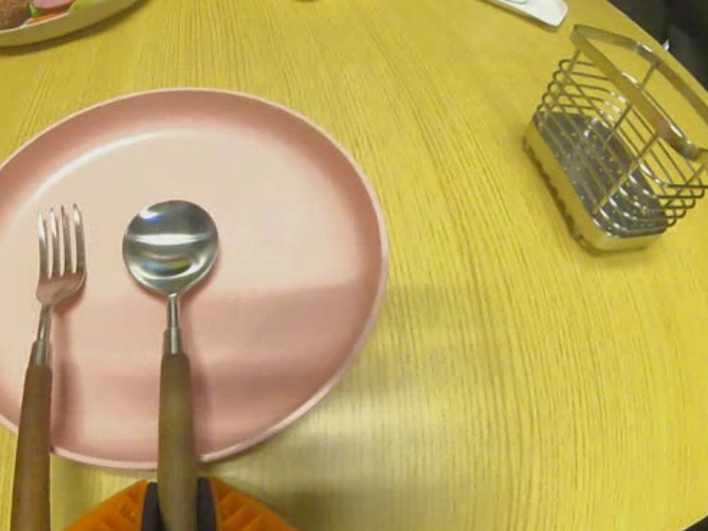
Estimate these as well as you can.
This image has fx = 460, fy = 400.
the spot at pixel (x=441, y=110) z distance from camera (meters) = 0.297
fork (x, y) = (x=41, y=384)
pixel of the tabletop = (x=515, y=399)
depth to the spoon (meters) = 0.162
